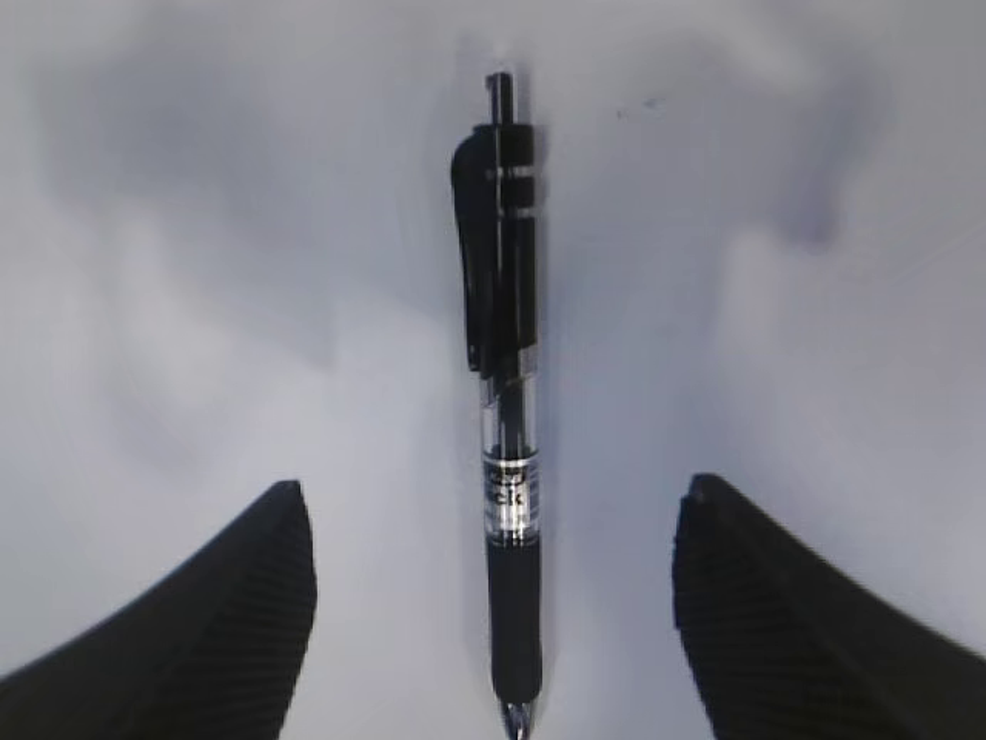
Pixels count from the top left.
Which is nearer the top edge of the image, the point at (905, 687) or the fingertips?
The fingertips.
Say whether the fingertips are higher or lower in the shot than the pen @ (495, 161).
Lower.
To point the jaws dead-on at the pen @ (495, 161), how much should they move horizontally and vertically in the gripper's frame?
Right 2 millimeters, up 46 millimeters.
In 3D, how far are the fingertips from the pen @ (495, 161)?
Around 62 millimeters.
